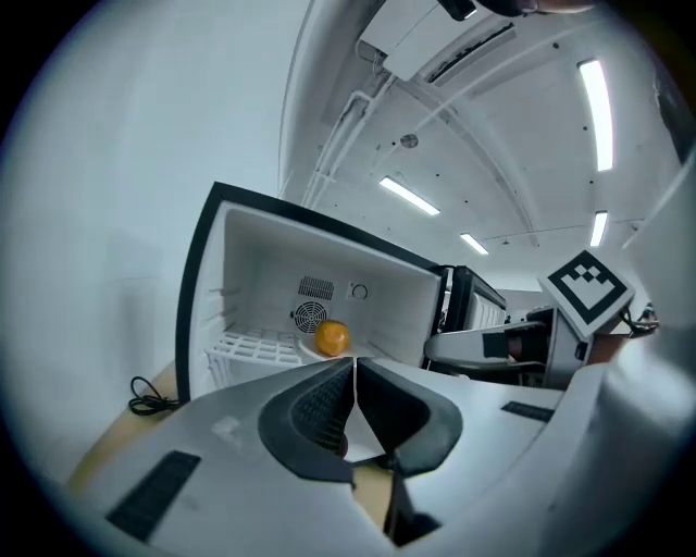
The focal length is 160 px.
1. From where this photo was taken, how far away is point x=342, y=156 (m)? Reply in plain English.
Seen from the camera, point x=342, y=156 lies at a depth of 1.65m.
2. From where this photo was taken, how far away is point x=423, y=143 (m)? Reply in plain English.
Seen from the camera, point x=423, y=143 lies at a depth of 1.81m.
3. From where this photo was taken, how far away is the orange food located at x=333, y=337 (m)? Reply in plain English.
Seen from the camera, the orange food located at x=333, y=337 lies at a depth of 0.27m.
